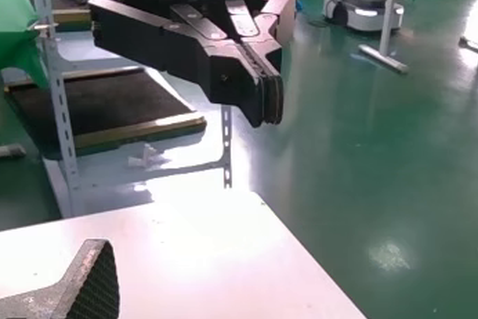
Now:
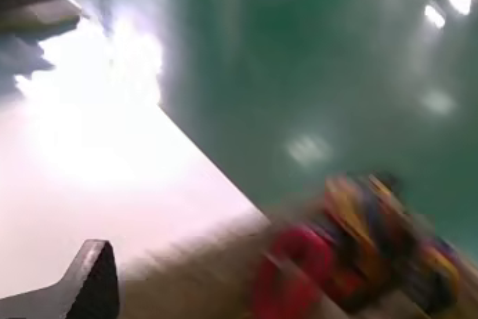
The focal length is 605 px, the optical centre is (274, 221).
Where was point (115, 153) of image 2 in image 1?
[240, 262]
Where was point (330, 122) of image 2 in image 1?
[417, 230]
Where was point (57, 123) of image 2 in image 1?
[189, 230]
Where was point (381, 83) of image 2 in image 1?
[475, 198]
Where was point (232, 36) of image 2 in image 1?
[330, 145]
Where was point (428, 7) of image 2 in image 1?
out of view
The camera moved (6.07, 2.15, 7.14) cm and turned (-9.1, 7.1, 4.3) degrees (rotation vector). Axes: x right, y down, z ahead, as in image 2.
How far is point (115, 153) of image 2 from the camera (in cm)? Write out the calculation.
In image 1: (240, 262)
Lens distortion: small
With the camera's turn undone = (240, 262) rotated by (9.1, -7.1, -4.3) degrees = (163, 171)
Disparity in x = 163 - 115 = 48 px
Pixels from centre = 163 - 274 = -111 px
Depth = (focal length * move right - pixels from centre * move ahead) / disparity = (605 * 6.07 - (-111) * 7.14) / 48 = (3672.35 - (-792.54)) / 48 = 4464.89 / 48 = 93.0 cm
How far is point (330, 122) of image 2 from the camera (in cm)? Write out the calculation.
In image 1: (417, 230)
Lens distortion: small
With the camera's turn undone = (417, 230) rotated by (9.1, -7.1, -4.3) degrees = (337, 126)
Disparity in x = 337 - 330 = 7 px, too small to triangulate
Estimated depth ≈ 233.8 cm
